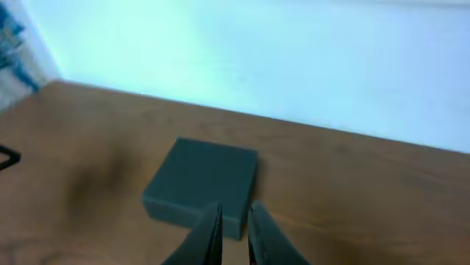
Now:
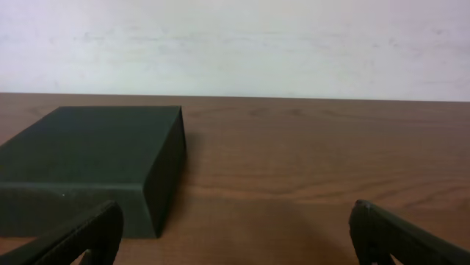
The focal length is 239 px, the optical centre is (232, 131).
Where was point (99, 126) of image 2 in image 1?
[206, 165]
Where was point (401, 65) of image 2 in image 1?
[448, 118]
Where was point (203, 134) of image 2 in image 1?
[267, 161]
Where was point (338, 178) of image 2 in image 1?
[359, 219]
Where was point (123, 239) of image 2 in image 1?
[221, 237]
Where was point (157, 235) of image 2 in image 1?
[239, 239]
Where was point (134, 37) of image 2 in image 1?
[220, 70]
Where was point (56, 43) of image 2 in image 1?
[161, 66]
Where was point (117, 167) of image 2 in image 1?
[224, 203]
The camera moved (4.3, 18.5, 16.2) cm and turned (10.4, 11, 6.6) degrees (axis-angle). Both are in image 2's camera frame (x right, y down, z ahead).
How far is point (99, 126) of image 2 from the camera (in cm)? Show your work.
Same point in image 1: (206, 165)
Lens distortion: small
With the camera's turn undone = (206, 165) rotated by (-10.4, -11, -6.6) degrees = (163, 219)
Shift in y = 219 - 126 = 93 px
Pixels from centre = 219 - 131 = 88 px
Depth = (focal length × move down - pixels from centre × move ahead) / shift = (239 × 18.5 - 88 × 16.2) / 93 = (4421.5 - 1425.6) / 93 = 2995.9 / 93 = 32.2 cm
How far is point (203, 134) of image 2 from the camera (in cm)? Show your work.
Same point in image 1: (267, 161)
Lens distortion: small
With the camera's turn undone = (267, 161) rotated by (-10.4, -11, -6.6) degrees = (227, 204)
Shift in y = 204 - 134 = 70 px
Pixels from centre = 204 - 131 = 73 px
Depth = (focal length × move down - pixels from centre × move ahead) / shift = (239 × 18.5 - 73 × 16.2) / 70 = (4421.5 - 1182.6) / 70 = 3238.9 / 70 = 46.3 cm
